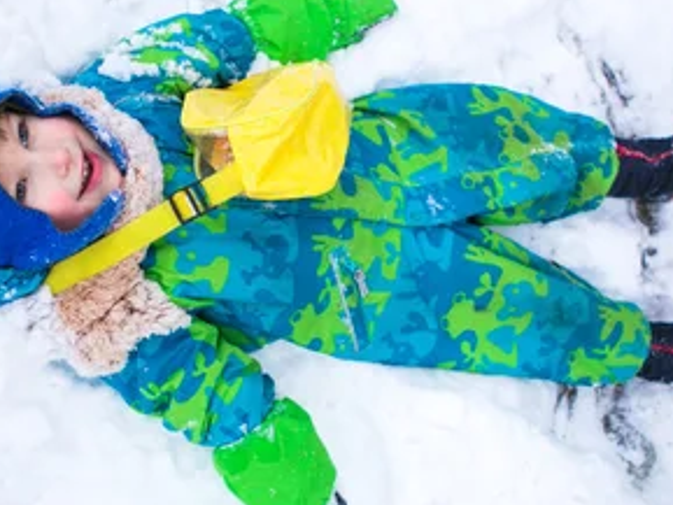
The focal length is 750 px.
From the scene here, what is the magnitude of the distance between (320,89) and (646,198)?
57.5 inches

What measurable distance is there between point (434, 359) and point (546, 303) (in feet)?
1.21

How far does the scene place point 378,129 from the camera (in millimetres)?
2210

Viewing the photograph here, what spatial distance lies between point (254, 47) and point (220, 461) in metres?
1.16

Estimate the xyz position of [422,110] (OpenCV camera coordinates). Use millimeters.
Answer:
(259, -432, 2261)

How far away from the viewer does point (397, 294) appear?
2123mm

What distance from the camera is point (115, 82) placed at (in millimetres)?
1930

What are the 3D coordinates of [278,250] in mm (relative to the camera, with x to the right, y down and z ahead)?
(-154, -7, 1957)

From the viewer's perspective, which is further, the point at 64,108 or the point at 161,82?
the point at 161,82

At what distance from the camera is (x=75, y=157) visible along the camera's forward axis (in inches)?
63.2

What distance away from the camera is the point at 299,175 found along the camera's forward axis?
5.73 ft

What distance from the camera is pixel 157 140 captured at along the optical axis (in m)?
1.88

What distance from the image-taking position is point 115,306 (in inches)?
68.6

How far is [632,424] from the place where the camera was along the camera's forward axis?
103 inches

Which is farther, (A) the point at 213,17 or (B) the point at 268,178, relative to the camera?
(A) the point at 213,17

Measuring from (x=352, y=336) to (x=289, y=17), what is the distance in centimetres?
95

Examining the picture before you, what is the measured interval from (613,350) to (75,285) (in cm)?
160

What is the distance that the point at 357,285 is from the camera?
2.10 metres

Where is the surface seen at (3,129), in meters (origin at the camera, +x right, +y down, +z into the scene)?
(-0.72, -0.27, 1.59)

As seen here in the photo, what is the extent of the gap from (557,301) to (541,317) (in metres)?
0.07
